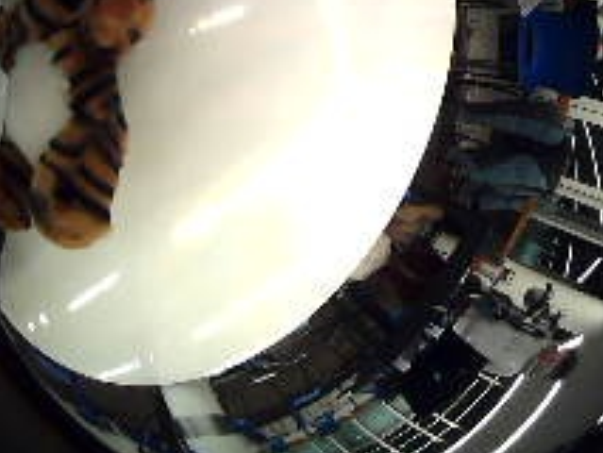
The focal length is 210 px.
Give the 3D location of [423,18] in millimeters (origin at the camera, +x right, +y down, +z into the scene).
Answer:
(133, -219, 129)

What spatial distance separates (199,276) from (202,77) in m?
0.163

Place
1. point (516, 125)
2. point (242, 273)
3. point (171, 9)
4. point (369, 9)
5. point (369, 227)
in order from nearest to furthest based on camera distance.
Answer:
1. point (171, 9)
2. point (369, 9)
3. point (242, 273)
4. point (369, 227)
5. point (516, 125)

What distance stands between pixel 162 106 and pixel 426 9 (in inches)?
11.12

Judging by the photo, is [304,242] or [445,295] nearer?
[304,242]

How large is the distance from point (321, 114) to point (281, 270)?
0.166 meters

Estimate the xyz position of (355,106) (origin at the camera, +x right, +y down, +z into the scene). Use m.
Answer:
(0.047, -0.105, 0.163)

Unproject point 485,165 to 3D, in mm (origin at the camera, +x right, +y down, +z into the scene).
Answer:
(999, -241, 870)

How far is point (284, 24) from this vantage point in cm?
9.8

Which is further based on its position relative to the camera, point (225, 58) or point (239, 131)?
point (239, 131)

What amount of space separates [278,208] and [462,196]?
1516mm

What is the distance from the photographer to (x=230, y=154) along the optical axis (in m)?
0.142

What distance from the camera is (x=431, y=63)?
0.573 feet

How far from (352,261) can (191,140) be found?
0.259m

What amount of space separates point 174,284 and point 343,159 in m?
0.197

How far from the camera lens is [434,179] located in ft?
6.510

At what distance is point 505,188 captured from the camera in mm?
906

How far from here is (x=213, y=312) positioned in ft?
0.765

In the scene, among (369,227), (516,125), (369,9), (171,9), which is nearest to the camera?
(171,9)

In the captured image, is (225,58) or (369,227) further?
(369,227)

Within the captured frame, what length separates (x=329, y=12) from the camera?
0.101 meters

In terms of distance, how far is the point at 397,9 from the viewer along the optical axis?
0.114 metres

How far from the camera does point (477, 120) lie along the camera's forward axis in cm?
85.7
